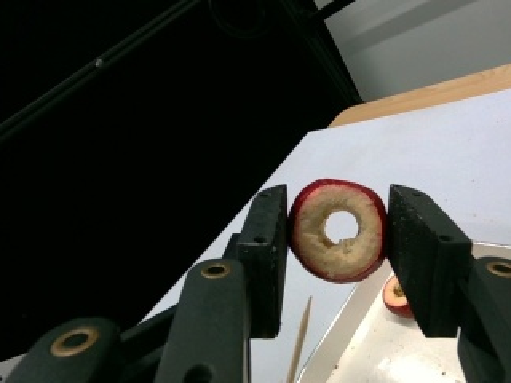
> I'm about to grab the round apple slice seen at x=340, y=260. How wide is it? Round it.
About 1 inch
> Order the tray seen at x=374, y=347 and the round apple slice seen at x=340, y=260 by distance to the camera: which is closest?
The round apple slice
